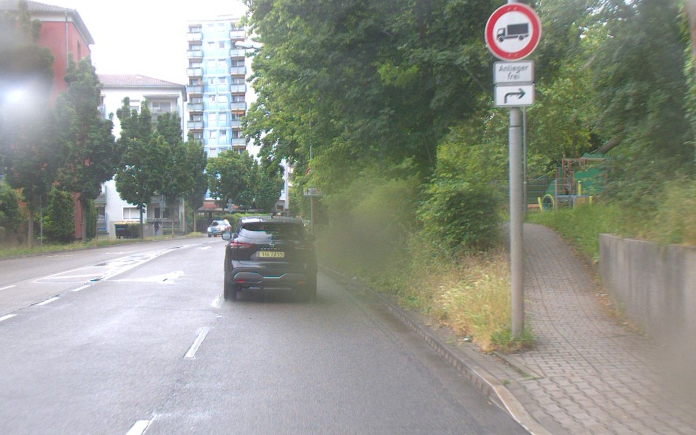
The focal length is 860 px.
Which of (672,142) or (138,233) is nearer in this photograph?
(672,142)

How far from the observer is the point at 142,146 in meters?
68.1

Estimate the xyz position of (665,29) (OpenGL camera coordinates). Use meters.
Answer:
(4.01, 2.27, -11.08)

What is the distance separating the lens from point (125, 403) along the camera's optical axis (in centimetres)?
711

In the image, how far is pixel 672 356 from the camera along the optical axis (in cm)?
843

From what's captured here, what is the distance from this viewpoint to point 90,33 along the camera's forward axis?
6452 cm

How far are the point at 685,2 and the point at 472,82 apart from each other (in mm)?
9407

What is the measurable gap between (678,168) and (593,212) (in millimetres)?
7236

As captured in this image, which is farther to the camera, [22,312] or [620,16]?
[22,312]

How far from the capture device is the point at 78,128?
5349 cm

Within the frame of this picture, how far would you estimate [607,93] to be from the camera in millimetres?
11703

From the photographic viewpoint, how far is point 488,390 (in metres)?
7.90

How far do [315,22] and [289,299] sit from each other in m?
6.12

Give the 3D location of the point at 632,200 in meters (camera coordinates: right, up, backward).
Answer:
(3.61, 0.21, -11.12)

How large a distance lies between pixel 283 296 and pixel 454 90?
219 inches

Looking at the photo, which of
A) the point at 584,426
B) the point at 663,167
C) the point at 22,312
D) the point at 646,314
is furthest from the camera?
the point at 22,312

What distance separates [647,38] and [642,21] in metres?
0.58

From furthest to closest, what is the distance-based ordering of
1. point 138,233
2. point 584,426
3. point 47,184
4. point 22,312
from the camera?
1. point 138,233
2. point 47,184
3. point 22,312
4. point 584,426

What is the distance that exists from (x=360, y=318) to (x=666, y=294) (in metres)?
5.60

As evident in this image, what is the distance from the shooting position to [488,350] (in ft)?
31.1

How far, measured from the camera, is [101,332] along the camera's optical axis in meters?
11.6

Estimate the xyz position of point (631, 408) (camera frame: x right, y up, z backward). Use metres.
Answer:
(2.18, -1.41, -6.75)

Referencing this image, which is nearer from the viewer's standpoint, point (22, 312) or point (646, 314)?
point (646, 314)
